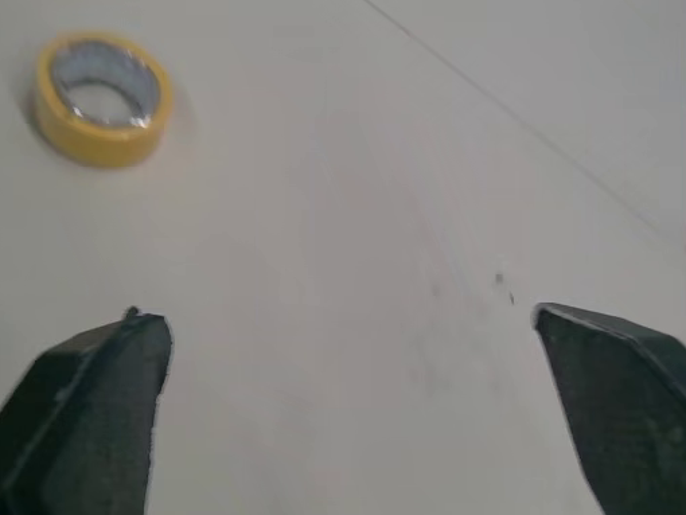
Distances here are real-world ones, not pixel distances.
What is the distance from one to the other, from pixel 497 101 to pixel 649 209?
12.6 centimetres

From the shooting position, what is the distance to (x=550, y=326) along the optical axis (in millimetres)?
97

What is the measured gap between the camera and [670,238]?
345 millimetres

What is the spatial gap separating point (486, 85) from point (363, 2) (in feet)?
0.282

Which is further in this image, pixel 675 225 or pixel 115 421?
pixel 675 225

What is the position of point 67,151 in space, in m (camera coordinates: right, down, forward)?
(-0.095, -0.037, 0.178)

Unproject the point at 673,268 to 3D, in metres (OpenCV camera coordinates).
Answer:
(0.203, 0.007, 0.332)

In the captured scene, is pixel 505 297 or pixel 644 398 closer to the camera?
pixel 644 398

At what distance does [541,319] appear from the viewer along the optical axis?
0.100 metres

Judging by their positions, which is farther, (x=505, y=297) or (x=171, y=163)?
(x=505, y=297)

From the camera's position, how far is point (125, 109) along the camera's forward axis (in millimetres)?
195

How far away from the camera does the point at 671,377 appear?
66 millimetres

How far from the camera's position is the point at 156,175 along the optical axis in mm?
191

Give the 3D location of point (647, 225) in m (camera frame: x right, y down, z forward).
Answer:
(0.191, -0.020, 0.339)

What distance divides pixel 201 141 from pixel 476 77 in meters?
0.185

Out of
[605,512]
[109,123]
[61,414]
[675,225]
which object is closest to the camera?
[61,414]

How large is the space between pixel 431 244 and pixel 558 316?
0.497ft

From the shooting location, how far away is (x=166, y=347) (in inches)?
3.85

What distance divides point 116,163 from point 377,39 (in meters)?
0.167

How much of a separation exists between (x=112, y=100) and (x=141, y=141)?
0.086ft

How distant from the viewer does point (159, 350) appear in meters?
0.094

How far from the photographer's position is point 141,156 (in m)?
0.188

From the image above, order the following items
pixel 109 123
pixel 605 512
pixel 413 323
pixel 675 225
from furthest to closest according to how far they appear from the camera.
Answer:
1. pixel 675 225
2. pixel 413 323
3. pixel 109 123
4. pixel 605 512
